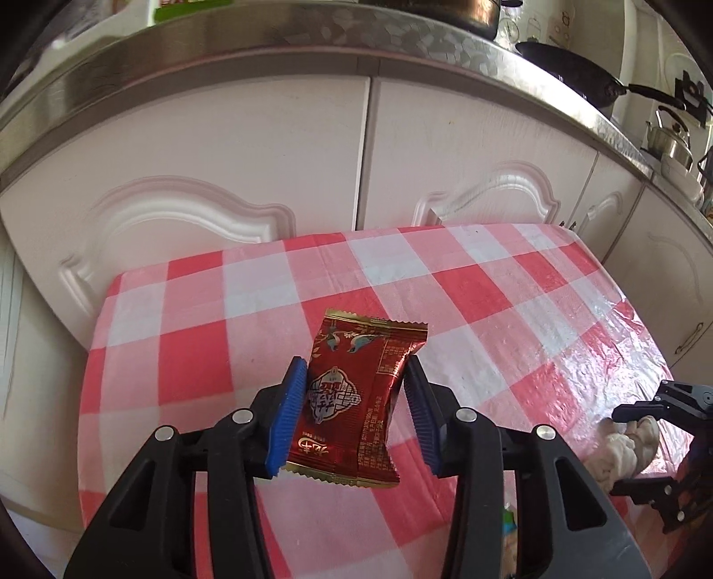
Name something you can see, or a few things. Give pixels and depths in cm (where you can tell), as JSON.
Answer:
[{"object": "cloth", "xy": [624, 446]}, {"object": "red snack wrapper", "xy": [357, 397], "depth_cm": 10.2}, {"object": "table", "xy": [513, 285], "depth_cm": 22.6}, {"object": "white cabinet doors", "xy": [268, 147], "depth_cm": 17.8}]

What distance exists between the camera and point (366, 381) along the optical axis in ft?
0.35

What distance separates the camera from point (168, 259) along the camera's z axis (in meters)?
0.21

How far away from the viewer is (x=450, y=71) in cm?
15.0

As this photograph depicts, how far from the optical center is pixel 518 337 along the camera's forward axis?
0.610 feet

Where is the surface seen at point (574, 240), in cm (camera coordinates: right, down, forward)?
(31.8, -8.0, 30.4)

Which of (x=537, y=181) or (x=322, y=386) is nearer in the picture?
(x=322, y=386)

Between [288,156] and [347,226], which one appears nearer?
[288,156]

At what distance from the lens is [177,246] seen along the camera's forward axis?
205 millimetres

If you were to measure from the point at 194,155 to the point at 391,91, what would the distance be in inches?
6.25

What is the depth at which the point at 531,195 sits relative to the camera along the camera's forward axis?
30.3 centimetres

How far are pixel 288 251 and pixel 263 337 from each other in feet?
0.29

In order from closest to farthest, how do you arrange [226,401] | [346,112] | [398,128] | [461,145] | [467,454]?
1. [467,454]
2. [226,401]
3. [346,112]
4. [398,128]
5. [461,145]

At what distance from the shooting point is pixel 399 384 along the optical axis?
107 mm

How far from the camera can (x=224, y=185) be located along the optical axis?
0.611 ft

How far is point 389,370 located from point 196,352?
0.419 feet

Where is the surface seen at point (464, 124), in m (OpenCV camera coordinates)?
(0.099, -0.159, 0.207)

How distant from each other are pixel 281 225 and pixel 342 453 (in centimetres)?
19.6
